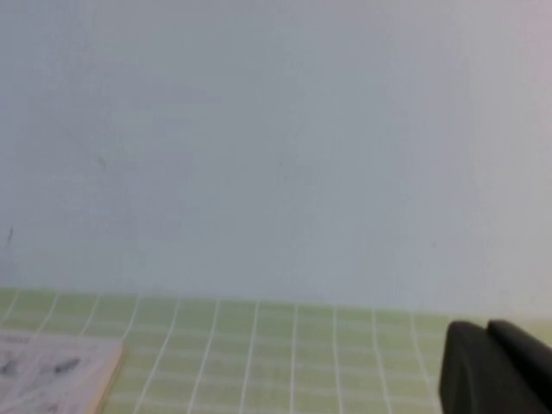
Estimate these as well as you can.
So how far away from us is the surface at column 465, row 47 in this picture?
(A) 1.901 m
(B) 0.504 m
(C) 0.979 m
(B)
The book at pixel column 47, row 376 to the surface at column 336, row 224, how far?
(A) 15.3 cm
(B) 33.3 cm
(B)
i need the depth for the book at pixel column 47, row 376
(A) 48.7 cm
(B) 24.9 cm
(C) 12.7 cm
(A)
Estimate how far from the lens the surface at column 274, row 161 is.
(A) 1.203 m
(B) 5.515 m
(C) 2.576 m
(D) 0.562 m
(D)
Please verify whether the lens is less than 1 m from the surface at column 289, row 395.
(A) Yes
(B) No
(A)
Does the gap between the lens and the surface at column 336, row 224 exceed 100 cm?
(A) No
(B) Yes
(A)
